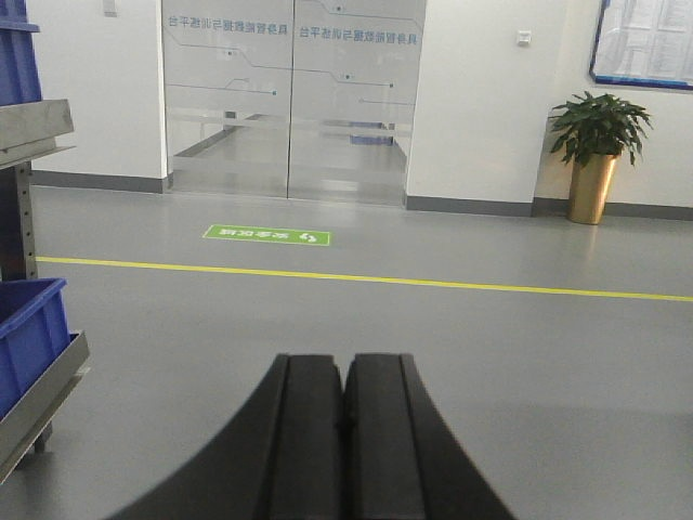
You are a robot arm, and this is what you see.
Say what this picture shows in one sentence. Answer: The picture shows a tidy indoor hall with a grey floor, glass panels, a potted plant and a rack of blue bins, seen from behind a dark gripper.
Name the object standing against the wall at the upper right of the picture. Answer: It is a leafy green plant in a tall gold-coloured pot.
Tell me which of the blue bin seen at (26, 341) and the point at (466, 346) sits nearer to the lens. Answer: the blue bin seen at (26, 341)
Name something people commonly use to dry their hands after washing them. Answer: A towel
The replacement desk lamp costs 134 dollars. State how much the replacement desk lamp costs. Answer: The replacement desk lamp costs 134 dollars.
Can you tell me whether the point at (485, 401) or the point at (460, 278) is closer to the camera? Answer: the point at (485, 401)
How much distance separates the camera from the point at (28, 145) (m)? Answer: 0.98 m
What's the distance to the point at (611, 269) from the camera position (m)? Answer: 3.01 m
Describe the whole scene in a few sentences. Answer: This is a clean indoor space with a smooth grey floor, white walls and glass panels printed with blue lettering. A yellow line and a green floor sign mark the floor, a potted plant stands by the wall on the right, and a metal rack with blue bins is on the left. Two dark gripper fingers reach in from the bottom of the view.
